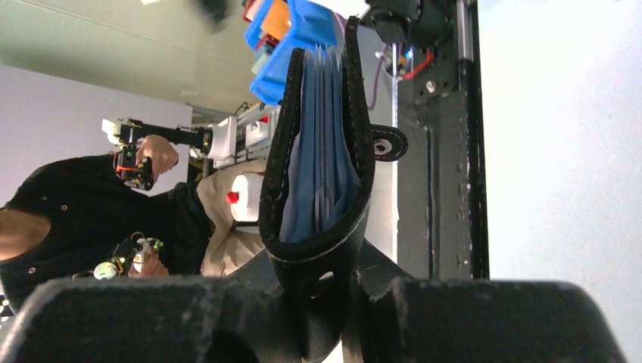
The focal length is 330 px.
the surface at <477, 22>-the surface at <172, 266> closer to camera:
surface at <477, 22>
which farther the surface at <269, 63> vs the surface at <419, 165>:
surface at <269, 63>
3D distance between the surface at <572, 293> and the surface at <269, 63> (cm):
71.1
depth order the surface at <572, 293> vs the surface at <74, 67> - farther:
surface at <74, 67>
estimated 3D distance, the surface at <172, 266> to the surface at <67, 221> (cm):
33.1
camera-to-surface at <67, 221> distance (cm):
96.3
